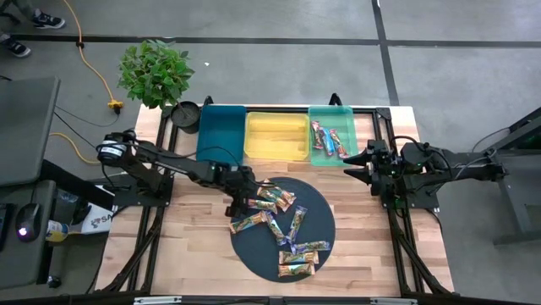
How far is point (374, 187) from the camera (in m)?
0.726
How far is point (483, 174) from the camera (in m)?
0.826
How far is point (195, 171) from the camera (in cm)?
74.9
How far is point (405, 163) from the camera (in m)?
0.714
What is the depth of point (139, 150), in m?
0.671
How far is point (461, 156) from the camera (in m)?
0.752
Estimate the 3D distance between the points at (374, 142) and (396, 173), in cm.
10.7
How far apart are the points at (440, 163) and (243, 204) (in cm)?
60.2
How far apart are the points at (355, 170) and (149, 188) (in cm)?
66.1
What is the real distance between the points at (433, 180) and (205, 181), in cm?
72.8
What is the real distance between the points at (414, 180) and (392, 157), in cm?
19.5
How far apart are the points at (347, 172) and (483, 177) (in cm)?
43.3
